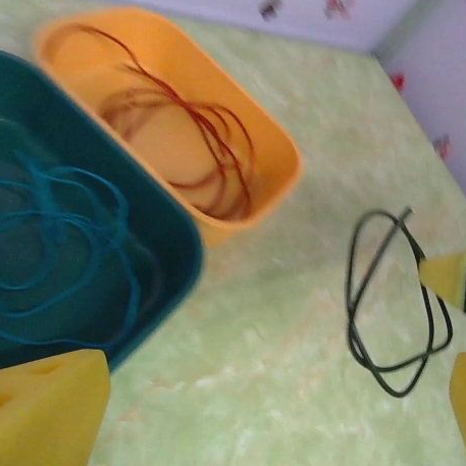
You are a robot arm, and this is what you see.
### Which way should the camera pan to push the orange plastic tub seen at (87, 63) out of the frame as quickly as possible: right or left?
right

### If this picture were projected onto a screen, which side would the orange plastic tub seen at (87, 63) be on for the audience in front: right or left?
left

